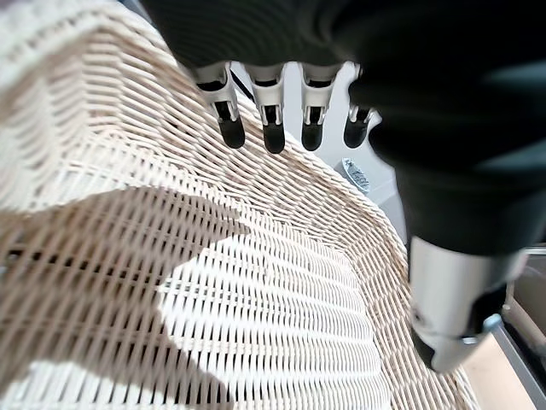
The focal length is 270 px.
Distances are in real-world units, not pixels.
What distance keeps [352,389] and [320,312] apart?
2.35 inches

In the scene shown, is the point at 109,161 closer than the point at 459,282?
No

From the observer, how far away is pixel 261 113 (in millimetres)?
125

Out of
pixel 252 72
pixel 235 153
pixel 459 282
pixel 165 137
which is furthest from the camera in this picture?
pixel 235 153

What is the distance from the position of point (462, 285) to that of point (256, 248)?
160 mm

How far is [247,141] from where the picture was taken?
200 millimetres

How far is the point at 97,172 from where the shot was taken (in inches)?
5.89

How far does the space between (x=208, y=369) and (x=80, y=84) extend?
0.161m

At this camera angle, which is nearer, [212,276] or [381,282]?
[212,276]

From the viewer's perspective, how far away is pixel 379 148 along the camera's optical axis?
0.060 m

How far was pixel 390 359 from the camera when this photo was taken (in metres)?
0.247

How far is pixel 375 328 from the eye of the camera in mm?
265

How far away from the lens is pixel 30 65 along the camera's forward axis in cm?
8.9

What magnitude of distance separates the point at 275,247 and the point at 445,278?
0.170 meters

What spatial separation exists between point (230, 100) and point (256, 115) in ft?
0.260

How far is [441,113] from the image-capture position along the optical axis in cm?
4.7

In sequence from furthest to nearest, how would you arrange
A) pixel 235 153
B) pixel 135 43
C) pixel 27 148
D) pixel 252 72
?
pixel 235 153
pixel 135 43
pixel 27 148
pixel 252 72

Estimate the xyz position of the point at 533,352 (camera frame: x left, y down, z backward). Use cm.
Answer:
(-40.9, 21.2, -42.4)

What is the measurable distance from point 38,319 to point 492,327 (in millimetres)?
153

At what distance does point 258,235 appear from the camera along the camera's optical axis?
0.220 metres

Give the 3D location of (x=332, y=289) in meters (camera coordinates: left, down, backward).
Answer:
(-0.051, 0.065, -0.253)

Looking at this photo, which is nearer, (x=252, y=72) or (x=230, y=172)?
(x=252, y=72)

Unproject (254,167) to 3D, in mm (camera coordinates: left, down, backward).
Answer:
(19, -42, -215)
